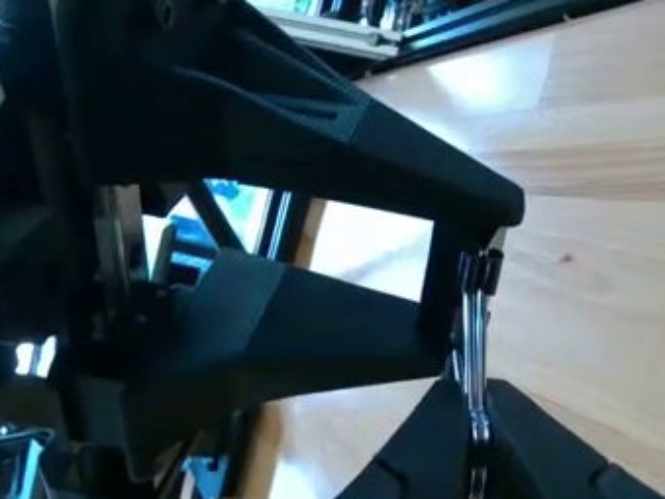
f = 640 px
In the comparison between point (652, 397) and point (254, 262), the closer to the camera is point (254, 262).
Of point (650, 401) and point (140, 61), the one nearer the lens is point (140, 61).
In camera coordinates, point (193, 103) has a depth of 0.106 m.
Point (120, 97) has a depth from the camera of 0.106 m.
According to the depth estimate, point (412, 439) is 0.077 m from the camera.
